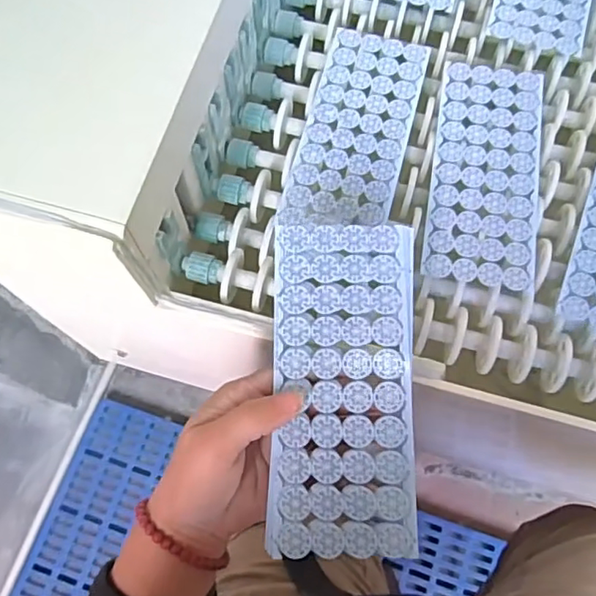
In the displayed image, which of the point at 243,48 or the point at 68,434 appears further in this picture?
the point at 68,434

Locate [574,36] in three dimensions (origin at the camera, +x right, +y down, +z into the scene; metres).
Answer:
(0.233, -0.220, 0.490)

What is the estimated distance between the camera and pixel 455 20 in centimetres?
50.3

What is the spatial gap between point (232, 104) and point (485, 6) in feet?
0.801

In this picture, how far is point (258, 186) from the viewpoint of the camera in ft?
1.442

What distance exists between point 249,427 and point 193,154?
199 millimetres

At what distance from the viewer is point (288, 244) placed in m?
0.357

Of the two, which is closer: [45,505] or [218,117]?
[218,117]

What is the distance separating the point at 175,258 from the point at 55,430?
1030 millimetres

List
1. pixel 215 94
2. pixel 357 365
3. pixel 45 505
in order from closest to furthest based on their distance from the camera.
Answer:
1. pixel 357 365
2. pixel 215 94
3. pixel 45 505

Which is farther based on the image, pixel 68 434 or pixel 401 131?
pixel 68 434

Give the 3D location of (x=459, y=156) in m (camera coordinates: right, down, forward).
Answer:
(0.124, -0.108, 0.445)

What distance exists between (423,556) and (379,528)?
982 millimetres

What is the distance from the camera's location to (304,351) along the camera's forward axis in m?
0.342

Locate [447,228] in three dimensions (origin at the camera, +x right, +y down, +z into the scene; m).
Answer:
(0.108, -0.051, 0.422)

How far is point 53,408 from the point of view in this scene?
1.289 meters

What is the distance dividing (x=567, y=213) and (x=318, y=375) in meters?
0.243

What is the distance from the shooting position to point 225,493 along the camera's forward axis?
325 millimetres

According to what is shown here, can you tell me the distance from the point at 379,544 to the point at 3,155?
304 mm

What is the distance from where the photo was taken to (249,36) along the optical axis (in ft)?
1.505

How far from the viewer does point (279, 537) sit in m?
0.316

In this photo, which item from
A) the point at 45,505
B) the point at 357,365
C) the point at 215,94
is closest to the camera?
the point at 357,365

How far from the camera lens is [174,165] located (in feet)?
1.232
